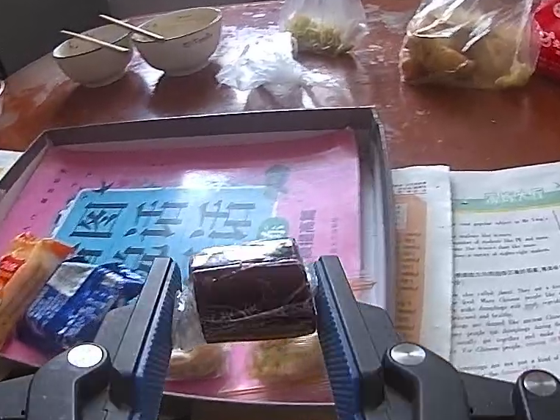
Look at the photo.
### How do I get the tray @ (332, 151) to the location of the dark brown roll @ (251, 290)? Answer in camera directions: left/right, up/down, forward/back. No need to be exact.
2 inches to the left / 1 inch down / 9 inches back.

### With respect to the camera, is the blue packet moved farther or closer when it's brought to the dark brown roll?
Closer.

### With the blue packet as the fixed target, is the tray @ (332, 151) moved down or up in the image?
Down.

